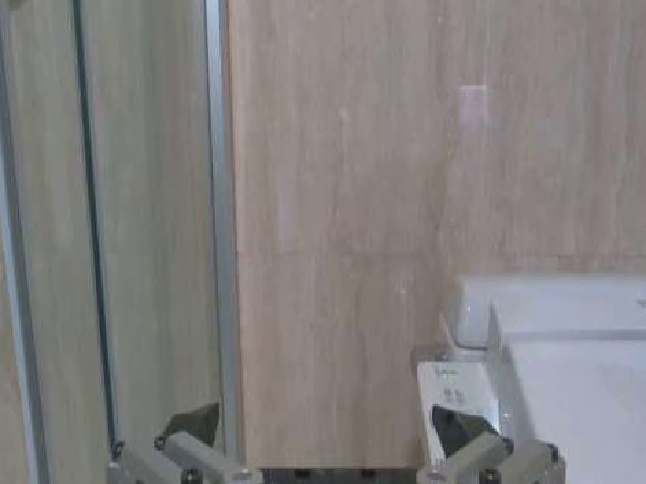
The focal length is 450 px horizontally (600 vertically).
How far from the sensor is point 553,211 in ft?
2.449

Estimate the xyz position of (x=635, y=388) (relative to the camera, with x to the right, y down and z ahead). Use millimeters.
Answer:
(308, 109, 440)

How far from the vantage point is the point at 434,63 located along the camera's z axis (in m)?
0.725

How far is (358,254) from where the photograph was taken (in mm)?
789

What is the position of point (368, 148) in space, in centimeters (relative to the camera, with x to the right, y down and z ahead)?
(7.5, -11.8, 76.8)

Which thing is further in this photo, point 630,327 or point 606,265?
point 606,265

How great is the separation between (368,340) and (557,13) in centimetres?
49.8

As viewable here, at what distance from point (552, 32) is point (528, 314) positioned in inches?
14.77

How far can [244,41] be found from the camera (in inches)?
31.41

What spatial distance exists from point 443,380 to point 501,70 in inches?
15.36

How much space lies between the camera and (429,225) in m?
0.758

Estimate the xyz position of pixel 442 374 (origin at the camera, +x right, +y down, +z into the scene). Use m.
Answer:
(0.155, 0.131, 0.582)

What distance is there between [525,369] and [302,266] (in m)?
0.436

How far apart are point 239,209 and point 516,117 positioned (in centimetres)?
48.8

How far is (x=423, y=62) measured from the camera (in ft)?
2.382

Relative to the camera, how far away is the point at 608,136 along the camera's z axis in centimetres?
73.0

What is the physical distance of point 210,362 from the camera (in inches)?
31.77

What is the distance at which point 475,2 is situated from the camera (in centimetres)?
71.3

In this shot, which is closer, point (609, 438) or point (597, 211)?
point (609, 438)

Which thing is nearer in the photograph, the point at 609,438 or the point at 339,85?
the point at 609,438

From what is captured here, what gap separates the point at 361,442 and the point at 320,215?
0.326 metres
